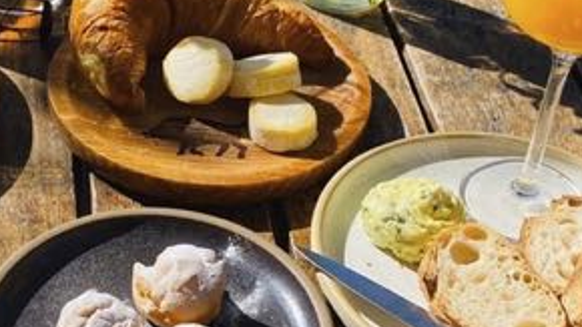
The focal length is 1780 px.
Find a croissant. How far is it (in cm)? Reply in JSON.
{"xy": [177, 13], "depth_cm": 114.6}
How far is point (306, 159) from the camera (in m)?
1.075
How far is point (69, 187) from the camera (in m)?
1.079
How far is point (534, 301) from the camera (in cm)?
96.4
